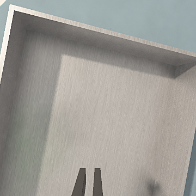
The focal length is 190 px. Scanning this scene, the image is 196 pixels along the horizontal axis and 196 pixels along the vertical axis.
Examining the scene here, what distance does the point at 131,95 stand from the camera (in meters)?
0.285

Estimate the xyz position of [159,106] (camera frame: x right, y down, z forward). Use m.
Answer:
(0.096, 0.013, 0.293)

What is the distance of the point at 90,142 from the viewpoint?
27.7 centimetres

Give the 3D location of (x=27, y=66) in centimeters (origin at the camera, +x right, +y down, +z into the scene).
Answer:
(-9.5, -4.3, 26.0)

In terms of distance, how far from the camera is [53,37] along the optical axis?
0.264 m

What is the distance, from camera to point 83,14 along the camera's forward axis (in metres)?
0.273

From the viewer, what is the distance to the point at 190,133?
0.236 meters

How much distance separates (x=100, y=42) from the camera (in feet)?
0.824

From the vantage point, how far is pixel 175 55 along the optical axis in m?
0.244

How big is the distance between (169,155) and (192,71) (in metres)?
0.123

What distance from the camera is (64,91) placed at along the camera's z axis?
269 millimetres

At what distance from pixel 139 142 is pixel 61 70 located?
0.519 feet

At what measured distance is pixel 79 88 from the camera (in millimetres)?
272

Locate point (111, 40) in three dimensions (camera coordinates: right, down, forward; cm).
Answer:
(1.6, -7.0, 23.3)

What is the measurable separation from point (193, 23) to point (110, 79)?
16.7 cm
